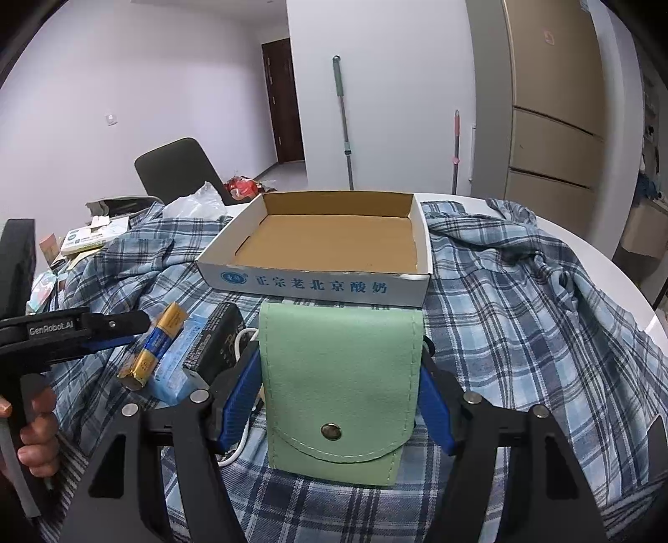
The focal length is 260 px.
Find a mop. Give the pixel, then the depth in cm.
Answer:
[343,121], 117.1 cm

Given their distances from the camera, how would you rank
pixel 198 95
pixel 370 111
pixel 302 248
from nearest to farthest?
pixel 302 248 → pixel 370 111 → pixel 198 95

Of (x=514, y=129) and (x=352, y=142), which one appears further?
(x=352, y=142)

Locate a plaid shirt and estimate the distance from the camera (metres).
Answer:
[522, 313], 0.203 metres

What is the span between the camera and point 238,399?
0.249 feet

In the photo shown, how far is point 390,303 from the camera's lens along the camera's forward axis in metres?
0.23

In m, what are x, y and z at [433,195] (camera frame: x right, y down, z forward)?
(0.202, -0.166, 0.467)

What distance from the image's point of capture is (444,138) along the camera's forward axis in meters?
1.13

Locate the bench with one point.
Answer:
(601, 255)

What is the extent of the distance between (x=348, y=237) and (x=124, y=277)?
341 mm

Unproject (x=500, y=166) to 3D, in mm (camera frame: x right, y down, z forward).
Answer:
(706, -473, 836)

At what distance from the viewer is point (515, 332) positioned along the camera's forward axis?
19.2cm

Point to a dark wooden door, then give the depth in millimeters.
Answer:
(284, 100), 3292 millimeters

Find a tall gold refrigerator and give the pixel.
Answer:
[555,109]

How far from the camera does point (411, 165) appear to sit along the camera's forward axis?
4.145 feet

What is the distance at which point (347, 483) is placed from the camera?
0.12 meters

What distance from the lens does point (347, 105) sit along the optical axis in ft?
3.68

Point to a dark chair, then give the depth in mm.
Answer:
(180, 167), 812 mm

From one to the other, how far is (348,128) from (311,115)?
21.5 centimetres

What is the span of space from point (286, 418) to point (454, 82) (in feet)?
4.91

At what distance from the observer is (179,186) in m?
0.85

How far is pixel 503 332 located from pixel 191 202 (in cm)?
50.0

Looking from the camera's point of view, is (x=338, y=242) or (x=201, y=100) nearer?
(x=338, y=242)
